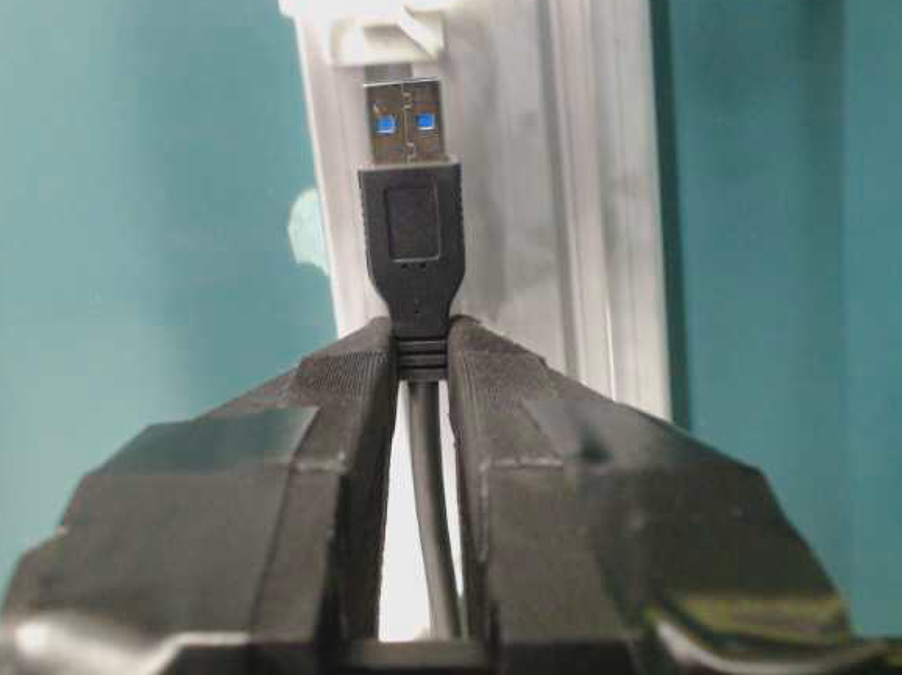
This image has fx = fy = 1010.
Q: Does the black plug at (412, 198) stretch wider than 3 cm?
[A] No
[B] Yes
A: [A]
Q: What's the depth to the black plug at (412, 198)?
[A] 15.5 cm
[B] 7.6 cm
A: [A]
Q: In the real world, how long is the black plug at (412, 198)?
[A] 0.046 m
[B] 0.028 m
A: [A]
